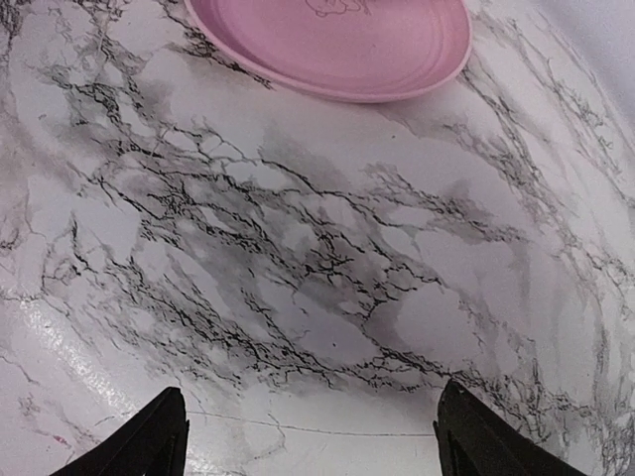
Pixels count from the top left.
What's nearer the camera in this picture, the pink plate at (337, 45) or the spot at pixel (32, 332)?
the spot at pixel (32, 332)
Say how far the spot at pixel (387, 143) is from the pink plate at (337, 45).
approx. 7.2 cm
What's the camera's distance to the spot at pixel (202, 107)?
approx. 17.7 cm
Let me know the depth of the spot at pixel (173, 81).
approx. 17.5 cm
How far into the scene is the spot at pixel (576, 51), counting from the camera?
approx. 27.3 cm
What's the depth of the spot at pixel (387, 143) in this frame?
approx. 19.6 cm
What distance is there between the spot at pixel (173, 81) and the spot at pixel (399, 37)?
approx. 15.2 cm
